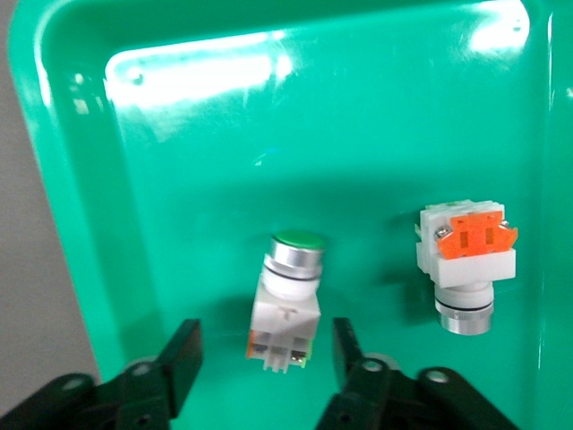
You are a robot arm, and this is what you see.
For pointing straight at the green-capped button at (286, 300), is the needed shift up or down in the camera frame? up
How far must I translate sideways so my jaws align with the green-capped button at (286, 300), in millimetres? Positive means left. -9
